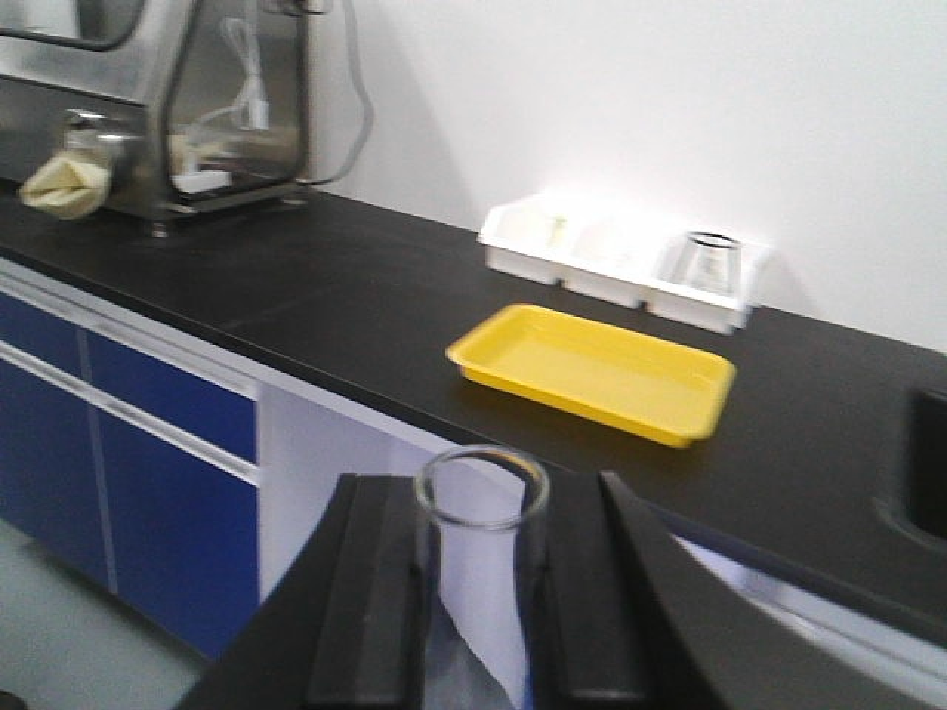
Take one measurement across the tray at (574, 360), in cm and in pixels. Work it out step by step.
Physical size ~ 34.5 cm
Edges: (475, 327), (720, 409)
Size in pixels = sqrt((720 - 475)**2 + (409 - 327)**2) = 258 px
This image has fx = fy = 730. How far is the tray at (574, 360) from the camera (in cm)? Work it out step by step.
Depth = focal length * physical size / size in pixels = 730 * 34.5 / 258 = 97.6 cm
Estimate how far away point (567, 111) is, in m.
1.45
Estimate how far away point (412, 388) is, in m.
0.92
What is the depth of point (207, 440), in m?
1.13
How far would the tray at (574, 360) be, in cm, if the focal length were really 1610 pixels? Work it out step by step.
Depth = focal length * physical size / size in pixels = 1610 * 34.5 / 258 = 215.3 cm
